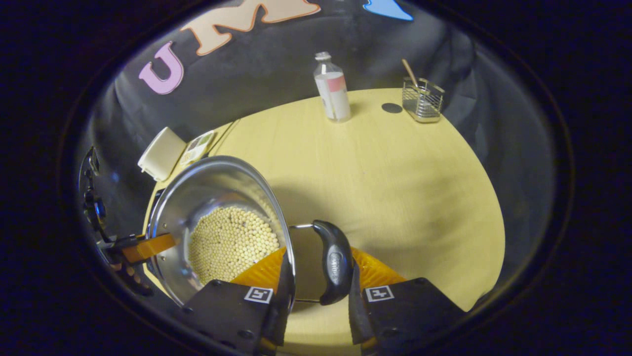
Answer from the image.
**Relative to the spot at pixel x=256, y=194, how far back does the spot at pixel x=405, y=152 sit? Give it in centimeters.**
6.8 cm.

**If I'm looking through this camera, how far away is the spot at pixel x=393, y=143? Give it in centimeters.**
27.5 cm.

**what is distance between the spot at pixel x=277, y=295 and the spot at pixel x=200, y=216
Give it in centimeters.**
25.1 cm.

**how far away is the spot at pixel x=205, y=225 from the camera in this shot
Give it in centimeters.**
22.0 cm.

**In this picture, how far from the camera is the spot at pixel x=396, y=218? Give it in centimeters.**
19.9 cm.

